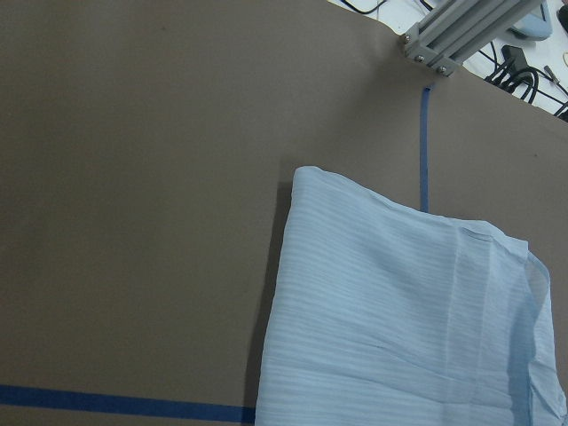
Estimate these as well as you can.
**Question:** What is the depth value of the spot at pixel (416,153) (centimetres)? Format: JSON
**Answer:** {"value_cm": 42.6}

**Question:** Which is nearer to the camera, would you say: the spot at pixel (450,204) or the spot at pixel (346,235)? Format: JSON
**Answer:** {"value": "spot at pixel (346,235)"}

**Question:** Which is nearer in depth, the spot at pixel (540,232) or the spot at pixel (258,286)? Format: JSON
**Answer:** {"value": "spot at pixel (258,286)"}

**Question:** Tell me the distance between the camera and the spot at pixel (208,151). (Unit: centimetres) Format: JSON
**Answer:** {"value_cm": 32.6}

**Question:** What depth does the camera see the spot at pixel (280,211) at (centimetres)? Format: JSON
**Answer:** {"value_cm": 34.0}

